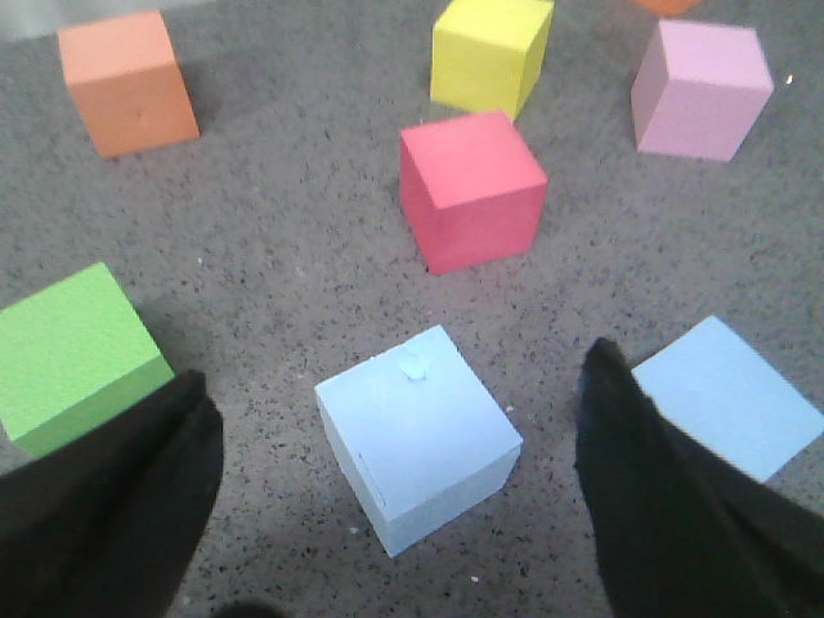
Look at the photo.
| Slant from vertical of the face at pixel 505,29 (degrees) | 90 |
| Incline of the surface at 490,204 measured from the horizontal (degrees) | 89 |
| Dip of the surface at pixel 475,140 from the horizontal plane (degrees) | 1 |
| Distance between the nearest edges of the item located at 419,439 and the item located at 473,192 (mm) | 67 |
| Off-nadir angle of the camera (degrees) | 33 |
